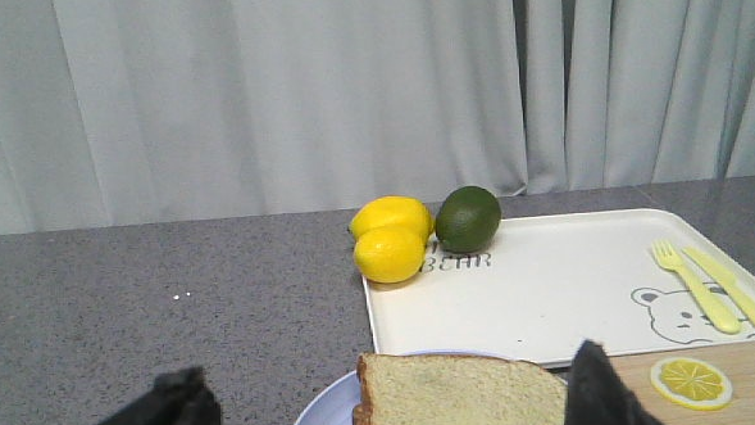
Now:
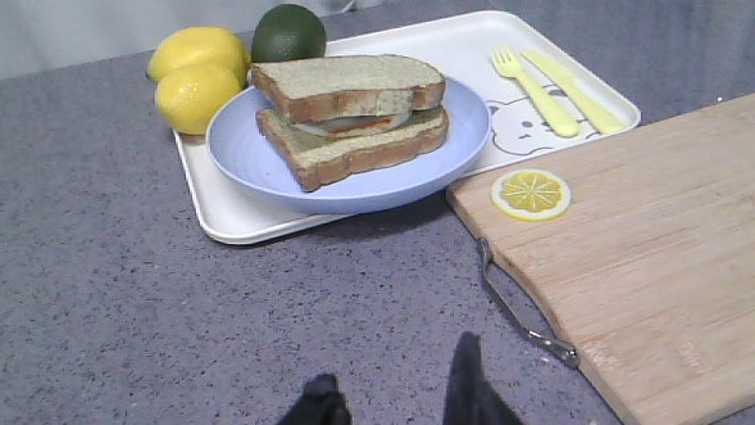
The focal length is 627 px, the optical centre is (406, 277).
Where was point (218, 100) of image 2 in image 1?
[404, 258]
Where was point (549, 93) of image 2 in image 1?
[709, 289]
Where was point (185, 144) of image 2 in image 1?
[370, 289]
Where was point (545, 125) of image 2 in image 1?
[705, 318]
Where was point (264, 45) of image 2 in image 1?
[448, 218]
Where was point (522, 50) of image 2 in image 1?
[682, 247]
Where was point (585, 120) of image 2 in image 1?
[746, 319]
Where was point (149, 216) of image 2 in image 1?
[332, 345]
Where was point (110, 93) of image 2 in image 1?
[313, 239]
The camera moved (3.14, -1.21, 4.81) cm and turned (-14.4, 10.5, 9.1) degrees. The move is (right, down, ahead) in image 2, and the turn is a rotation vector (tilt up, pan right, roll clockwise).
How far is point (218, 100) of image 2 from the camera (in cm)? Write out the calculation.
In image 1: (404, 258)
Lens distortion: small
With the camera's turn undone = (404, 258) rotated by (14.4, -10.5, -9.1) degrees = (269, 104)
Shift in x = 269 - 218 = 51 px
Pixels from centre = 269 - 406 = -137 px
Depth = (focal length · move right - pixels from centre · move ahead) / shift = (627 · 3.14 - (-137) · 4.81) / 51 = (1968.78 - (-658.97)) / 51 = 2627.75 / 51 = 51.5 cm
